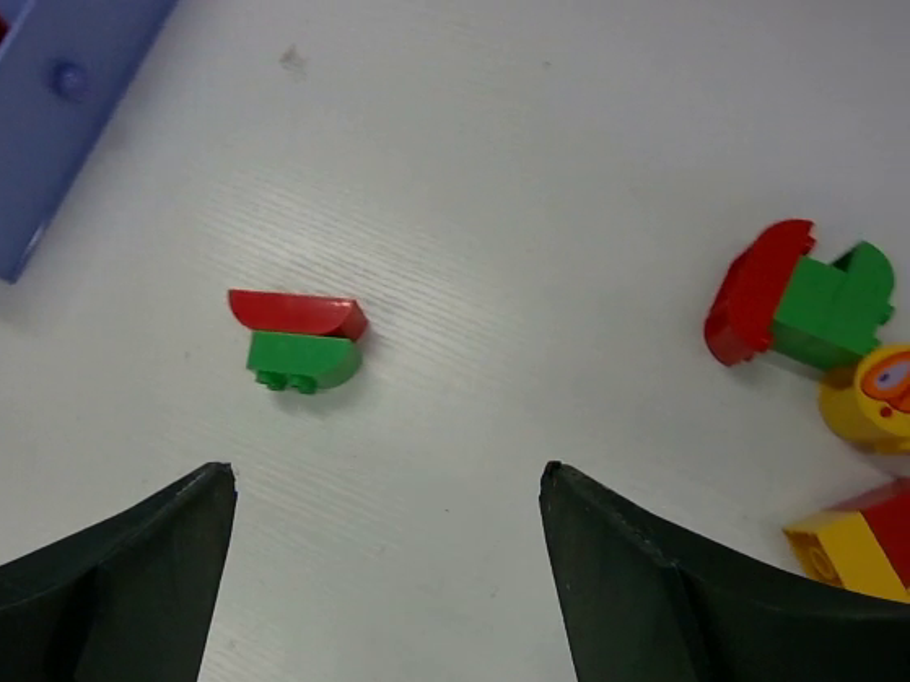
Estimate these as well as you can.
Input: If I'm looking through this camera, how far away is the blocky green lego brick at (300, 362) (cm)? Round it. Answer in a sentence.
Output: From the viewpoint of this photo, the blocky green lego brick at (300, 362) is 29 cm away.
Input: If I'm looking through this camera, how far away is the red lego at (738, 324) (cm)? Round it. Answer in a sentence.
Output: From the viewpoint of this photo, the red lego at (738, 324) is 27 cm away.
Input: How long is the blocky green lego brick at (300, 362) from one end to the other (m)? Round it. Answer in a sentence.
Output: The overall length of the blocky green lego brick at (300, 362) works out to 0.05 m.
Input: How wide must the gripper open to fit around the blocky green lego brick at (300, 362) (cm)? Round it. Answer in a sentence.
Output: Width-wise, the blocky green lego brick at (300, 362) comes in at 3 cm.
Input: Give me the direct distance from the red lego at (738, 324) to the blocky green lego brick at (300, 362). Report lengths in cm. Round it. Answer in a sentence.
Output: The red lego at (738, 324) and the blocky green lego brick at (300, 362) are 19 cm apart.
